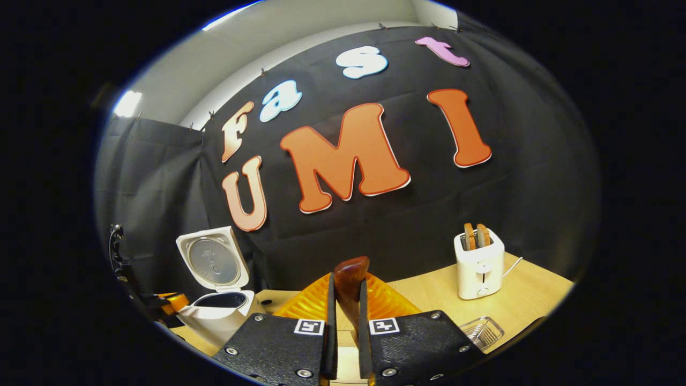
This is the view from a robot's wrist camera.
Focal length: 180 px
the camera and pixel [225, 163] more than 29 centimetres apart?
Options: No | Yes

Yes

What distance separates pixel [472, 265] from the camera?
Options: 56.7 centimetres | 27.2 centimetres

27.2 centimetres

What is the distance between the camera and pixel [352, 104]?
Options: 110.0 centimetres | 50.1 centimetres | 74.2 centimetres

50.1 centimetres

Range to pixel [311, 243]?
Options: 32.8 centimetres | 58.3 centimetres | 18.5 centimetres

58.3 centimetres

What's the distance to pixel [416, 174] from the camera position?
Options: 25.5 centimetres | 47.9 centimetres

47.9 centimetres

